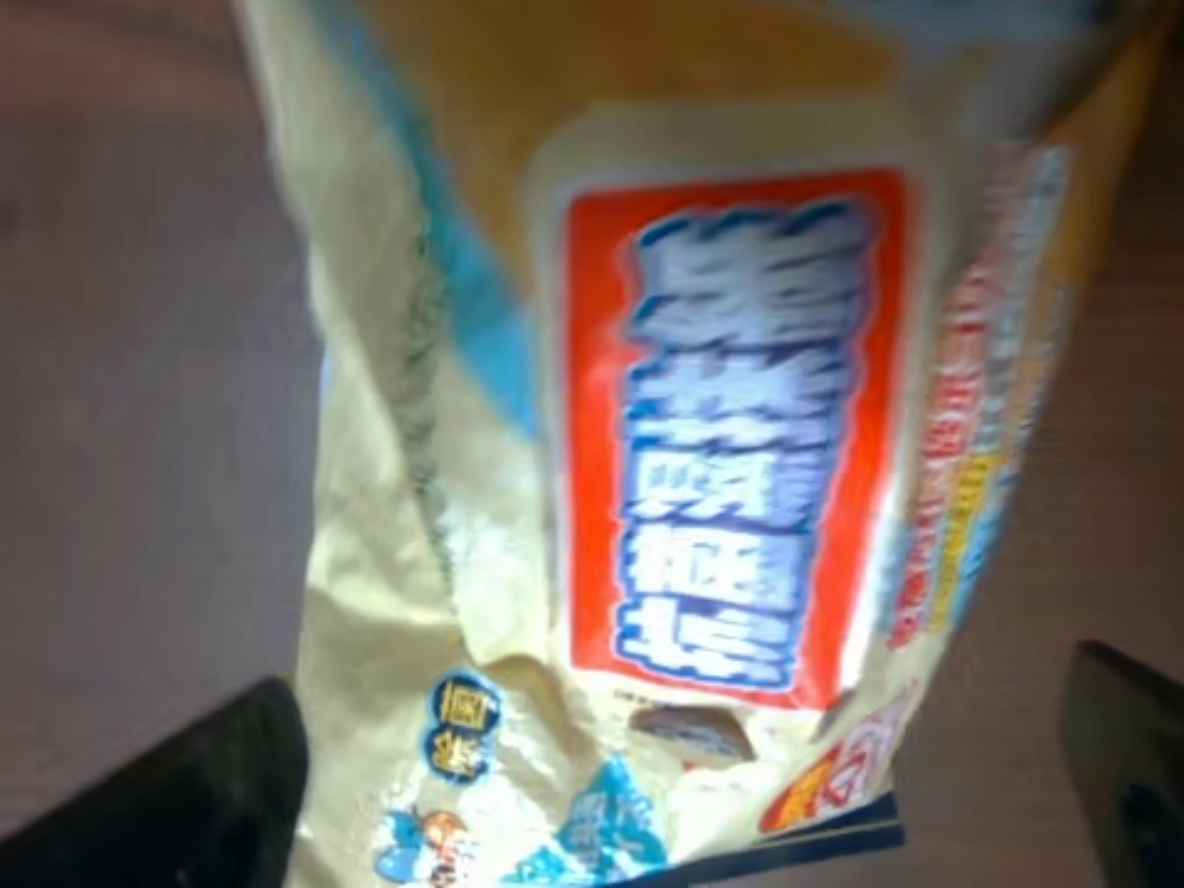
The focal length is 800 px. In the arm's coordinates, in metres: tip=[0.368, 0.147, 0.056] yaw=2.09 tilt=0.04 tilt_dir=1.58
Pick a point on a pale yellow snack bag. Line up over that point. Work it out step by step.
Pale yellow snack bag: at (704, 223)
Where the gripper would land: (655, 635)
Gap right in the image: about 0.004 m
Gap up in the image: about 0.059 m
Image right, in the arm's axes = (cos(yaw), sin(yaw)) = (cos(2.09), sin(2.09)) = (-0.496, 0.868)
Image up, in the arm's axes = (-sin(yaw), cos(yaw)) = (-0.868, -0.496)
Move = gap right * image right + gap up * image up = 0.004 * (-0.496, 0.868) + 0.059 * (-0.868, -0.496) = (-0.053, -0.026) m
Target = tip + move = (0.368, 0.147) + (-0.053, -0.026) = (0.315, 0.121) m
Distance to move = sqrt((-0.053)^2 + (-0.026)^2) = 0.059 m
Lined up before moving (within 0.02 m)? 0.059 >= 0.02, so no
